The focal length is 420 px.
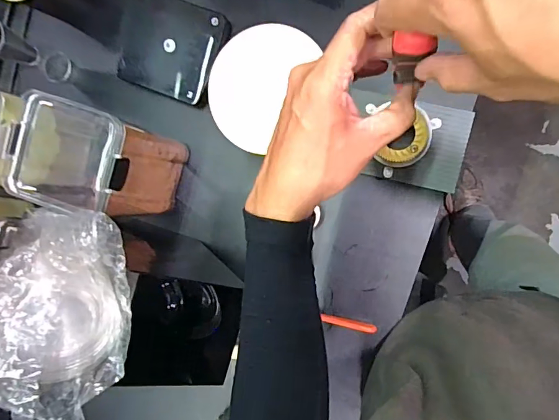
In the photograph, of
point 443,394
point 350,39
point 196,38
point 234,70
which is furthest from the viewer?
point 196,38

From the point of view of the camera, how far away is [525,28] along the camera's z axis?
0.160 metres

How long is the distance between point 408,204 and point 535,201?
1047 mm

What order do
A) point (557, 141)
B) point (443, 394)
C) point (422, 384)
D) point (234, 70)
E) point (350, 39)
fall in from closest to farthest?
point (350, 39) < point (443, 394) < point (422, 384) < point (234, 70) < point (557, 141)

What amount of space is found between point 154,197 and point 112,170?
0.147 meters

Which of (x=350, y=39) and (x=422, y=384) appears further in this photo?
(x=422, y=384)

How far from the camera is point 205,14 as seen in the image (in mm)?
550

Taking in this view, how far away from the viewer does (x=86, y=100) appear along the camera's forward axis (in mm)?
623

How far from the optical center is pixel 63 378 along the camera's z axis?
0.365 meters

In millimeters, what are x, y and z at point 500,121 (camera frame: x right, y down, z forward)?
(704, -278, 1271)

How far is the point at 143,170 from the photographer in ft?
1.844

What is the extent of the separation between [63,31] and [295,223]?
0.511 m

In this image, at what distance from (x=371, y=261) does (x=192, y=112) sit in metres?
0.302

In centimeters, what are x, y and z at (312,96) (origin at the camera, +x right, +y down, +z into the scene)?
(2.3, -7.3, 27.5)

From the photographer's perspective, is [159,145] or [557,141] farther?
[557,141]

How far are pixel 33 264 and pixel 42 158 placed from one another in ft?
0.885

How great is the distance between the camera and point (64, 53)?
2.080 feet

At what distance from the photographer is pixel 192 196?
0.580 m

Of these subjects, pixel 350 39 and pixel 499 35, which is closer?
pixel 499 35

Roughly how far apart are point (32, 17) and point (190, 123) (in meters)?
0.280

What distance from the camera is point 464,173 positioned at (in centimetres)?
127.2

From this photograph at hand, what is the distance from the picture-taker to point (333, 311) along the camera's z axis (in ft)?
1.734

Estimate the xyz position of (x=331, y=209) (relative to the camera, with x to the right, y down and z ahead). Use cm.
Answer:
(6.9, 0.0, 52.8)
